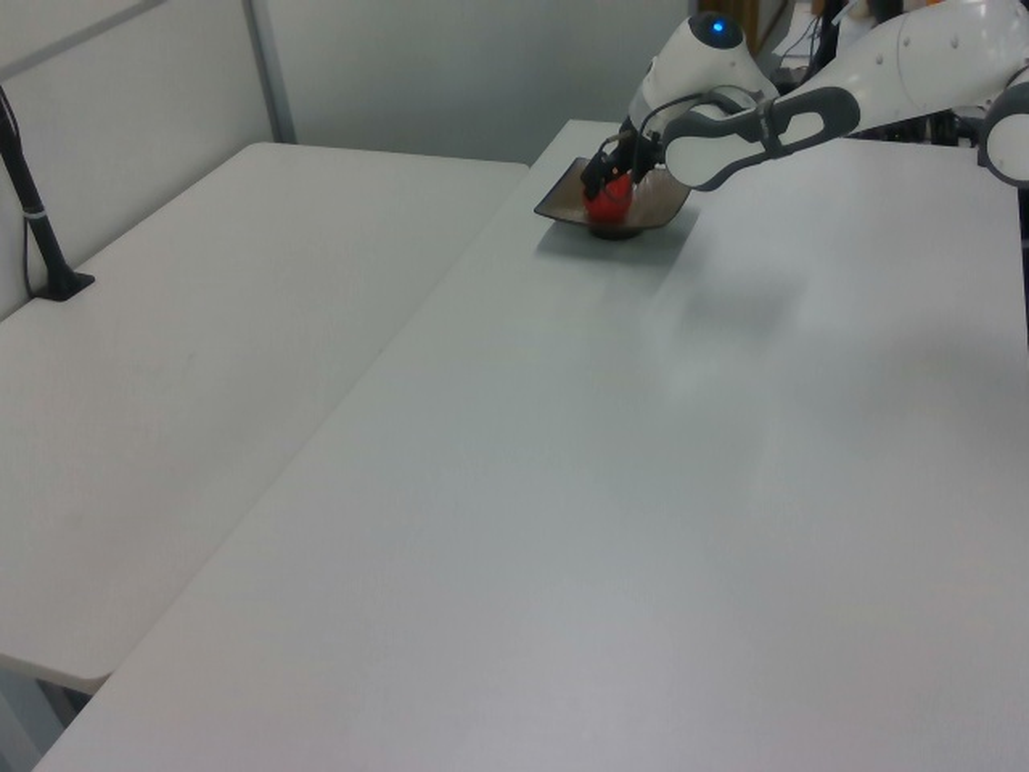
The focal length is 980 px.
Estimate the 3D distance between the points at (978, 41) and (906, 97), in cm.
9.3
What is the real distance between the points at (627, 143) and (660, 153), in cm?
4.8
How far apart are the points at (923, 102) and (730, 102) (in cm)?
24.6
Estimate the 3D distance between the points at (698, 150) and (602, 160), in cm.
23.5
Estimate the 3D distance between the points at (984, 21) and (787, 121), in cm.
22.1
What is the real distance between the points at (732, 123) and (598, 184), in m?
0.323
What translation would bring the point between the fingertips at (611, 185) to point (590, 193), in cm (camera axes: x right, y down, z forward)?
-3.5, 1.9, -3.6
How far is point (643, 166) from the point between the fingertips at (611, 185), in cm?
5.7
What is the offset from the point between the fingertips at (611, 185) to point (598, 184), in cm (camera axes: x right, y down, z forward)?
-2.6, 1.1, -6.7
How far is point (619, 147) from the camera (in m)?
1.410
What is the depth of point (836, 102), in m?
1.077
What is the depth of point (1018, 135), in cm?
93.6
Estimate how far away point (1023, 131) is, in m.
0.932
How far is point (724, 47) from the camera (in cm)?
120.6
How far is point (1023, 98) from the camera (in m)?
0.935
